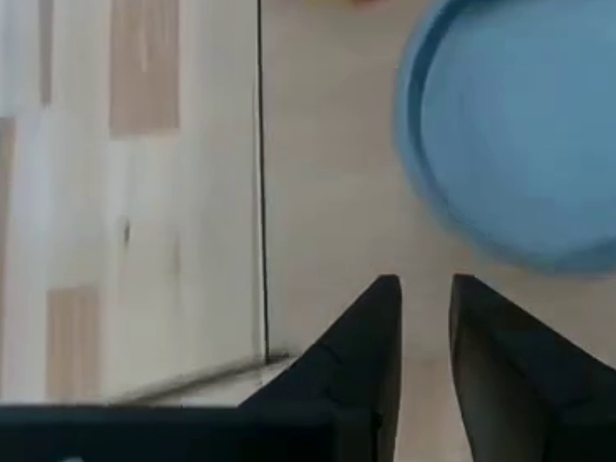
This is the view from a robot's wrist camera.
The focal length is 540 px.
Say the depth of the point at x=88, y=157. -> 29.5 cm.
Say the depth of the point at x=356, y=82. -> 17.2 cm.
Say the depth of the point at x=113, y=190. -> 28.5 cm.
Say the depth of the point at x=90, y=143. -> 29.5 cm.
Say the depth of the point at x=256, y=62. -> 24.7 cm.
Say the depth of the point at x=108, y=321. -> 28.2 cm.
